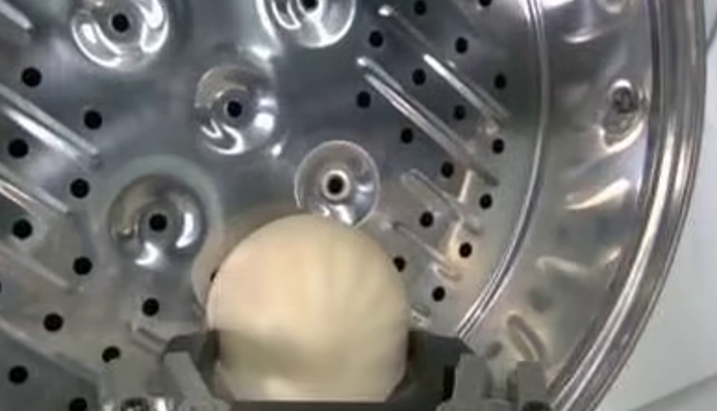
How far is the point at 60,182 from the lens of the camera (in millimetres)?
224

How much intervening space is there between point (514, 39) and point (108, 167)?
17.8 centimetres

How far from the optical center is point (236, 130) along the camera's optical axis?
0.24 metres

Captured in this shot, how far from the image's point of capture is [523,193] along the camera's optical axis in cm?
27.5

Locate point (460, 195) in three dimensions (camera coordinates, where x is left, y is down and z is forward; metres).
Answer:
(-0.043, -0.005, 0.270)

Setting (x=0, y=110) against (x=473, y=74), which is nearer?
(x=0, y=110)

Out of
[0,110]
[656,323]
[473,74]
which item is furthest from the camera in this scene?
[656,323]

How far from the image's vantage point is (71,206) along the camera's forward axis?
0.739 feet

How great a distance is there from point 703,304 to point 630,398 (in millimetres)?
109

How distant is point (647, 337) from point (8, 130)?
52.0 cm

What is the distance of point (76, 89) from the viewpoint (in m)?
0.22

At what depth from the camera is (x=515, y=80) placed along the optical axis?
27.0 cm

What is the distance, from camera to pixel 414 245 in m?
0.27

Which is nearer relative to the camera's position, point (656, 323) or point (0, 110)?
point (0, 110)

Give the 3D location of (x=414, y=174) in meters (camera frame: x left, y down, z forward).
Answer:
(-0.023, -0.013, 0.265)

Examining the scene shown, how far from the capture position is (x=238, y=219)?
0.807 feet

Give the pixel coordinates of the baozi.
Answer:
(304, 311)

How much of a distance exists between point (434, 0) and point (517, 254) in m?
0.12
